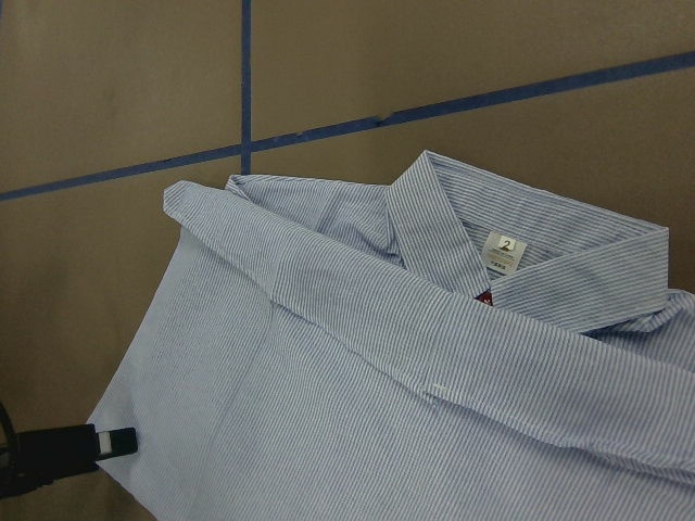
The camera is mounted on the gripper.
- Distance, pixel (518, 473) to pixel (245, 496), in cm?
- 20 cm
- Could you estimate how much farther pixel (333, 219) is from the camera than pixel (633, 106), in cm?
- 7 cm
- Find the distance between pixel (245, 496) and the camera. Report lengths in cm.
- 38 cm
